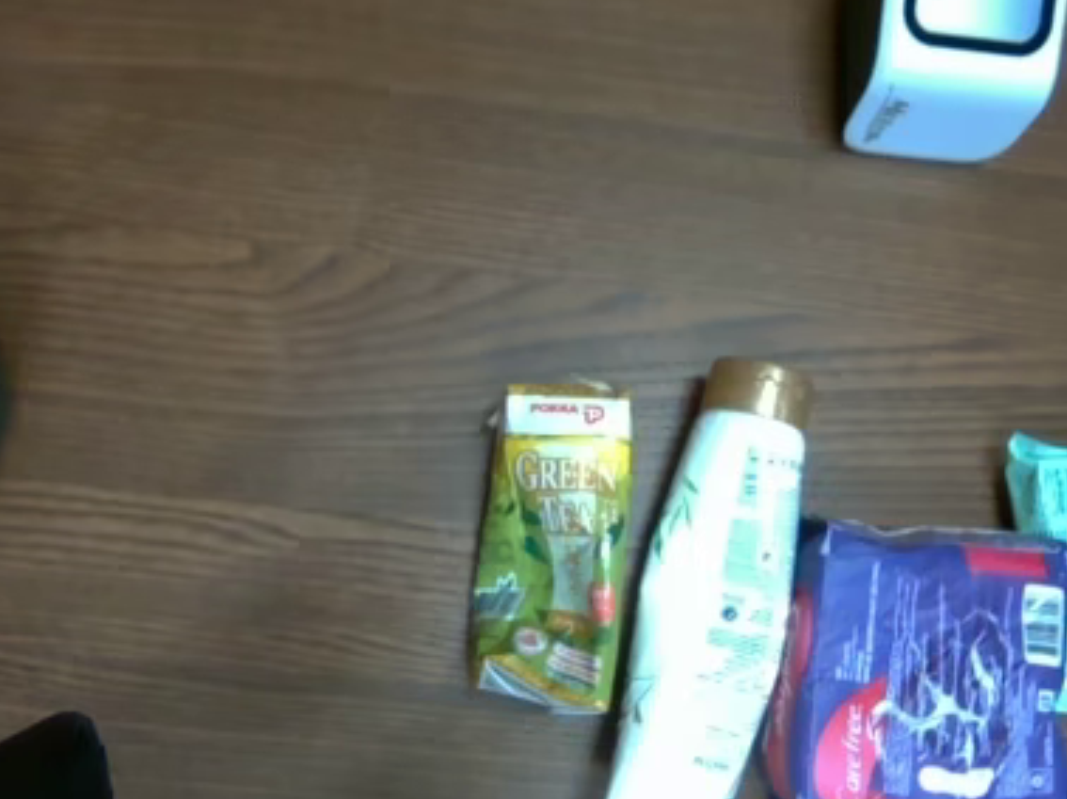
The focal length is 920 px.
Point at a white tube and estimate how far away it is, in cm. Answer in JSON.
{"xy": [712, 614], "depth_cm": 39.0}
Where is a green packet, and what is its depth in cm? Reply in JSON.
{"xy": [560, 472], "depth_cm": 37.5}
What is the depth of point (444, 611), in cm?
41.0
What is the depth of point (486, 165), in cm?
45.2
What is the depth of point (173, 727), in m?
0.388
